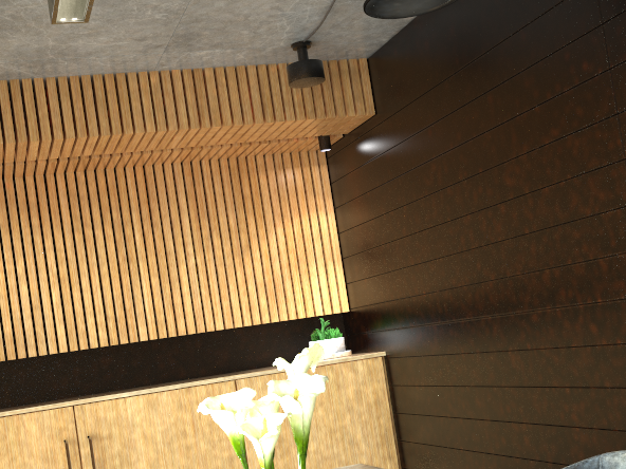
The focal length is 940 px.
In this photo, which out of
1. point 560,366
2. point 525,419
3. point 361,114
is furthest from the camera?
point 361,114

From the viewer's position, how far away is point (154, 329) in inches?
296

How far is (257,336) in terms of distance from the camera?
26.2ft

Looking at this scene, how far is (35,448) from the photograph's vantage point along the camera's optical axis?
650 centimetres

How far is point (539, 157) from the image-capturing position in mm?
5235

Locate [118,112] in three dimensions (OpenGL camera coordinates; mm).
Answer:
(-1375, 864, -6648)

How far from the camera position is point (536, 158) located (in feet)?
17.3

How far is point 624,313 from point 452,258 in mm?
1724

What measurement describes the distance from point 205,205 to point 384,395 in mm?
2145

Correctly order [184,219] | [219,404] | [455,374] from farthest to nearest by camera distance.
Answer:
[184,219] > [455,374] > [219,404]

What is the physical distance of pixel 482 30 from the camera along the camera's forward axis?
18.5ft

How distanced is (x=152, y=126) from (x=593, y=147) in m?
3.12

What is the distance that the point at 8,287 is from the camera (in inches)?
283

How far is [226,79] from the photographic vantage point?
6.86 m

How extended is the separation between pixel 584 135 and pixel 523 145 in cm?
55

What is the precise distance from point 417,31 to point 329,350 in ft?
8.81

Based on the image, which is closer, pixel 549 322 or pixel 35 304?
pixel 549 322

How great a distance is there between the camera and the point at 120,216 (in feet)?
24.8

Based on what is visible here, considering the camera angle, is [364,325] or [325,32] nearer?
[325,32]

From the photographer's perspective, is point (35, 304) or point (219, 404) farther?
point (35, 304)

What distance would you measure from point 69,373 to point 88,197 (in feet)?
4.79

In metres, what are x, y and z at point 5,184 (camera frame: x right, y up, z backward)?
(-2.42, 0.40, -7.30)

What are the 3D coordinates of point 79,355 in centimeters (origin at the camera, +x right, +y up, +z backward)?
(-189, -98, -748)
